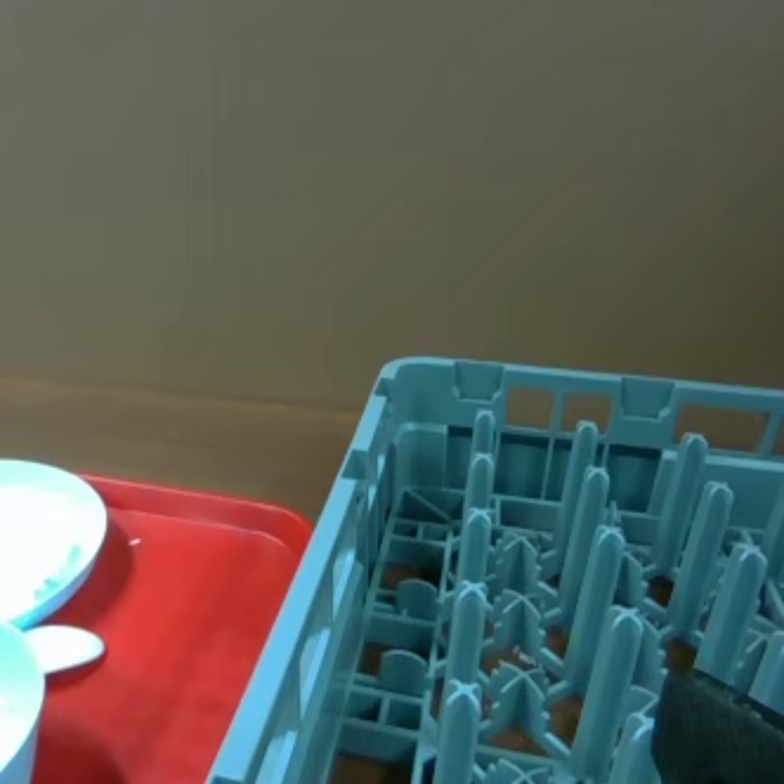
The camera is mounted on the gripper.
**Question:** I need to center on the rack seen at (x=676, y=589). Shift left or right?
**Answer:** right

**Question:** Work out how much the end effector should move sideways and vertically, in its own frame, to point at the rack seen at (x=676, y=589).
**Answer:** 18.8 cm right and 15.8 cm down

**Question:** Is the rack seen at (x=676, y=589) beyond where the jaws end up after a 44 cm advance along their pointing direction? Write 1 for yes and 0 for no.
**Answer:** 0

